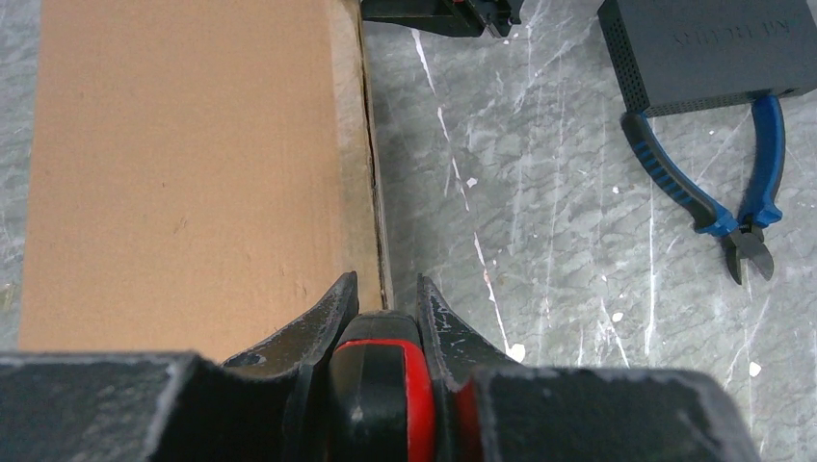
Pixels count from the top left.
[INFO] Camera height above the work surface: 29.0 cm
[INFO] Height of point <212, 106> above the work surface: 6.0 cm
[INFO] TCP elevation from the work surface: 14.0 cm
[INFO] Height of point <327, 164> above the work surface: 5.8 cm
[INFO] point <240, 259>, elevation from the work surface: 5.2 cm
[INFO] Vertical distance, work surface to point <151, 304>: 5.1 cm
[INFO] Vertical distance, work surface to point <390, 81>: 0.0 cm
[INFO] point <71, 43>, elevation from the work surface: 6.0 cm
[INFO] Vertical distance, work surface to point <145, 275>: 5.2 cm
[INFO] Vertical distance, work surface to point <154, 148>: 5.7 cm
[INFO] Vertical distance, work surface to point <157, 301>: 5.1 cm
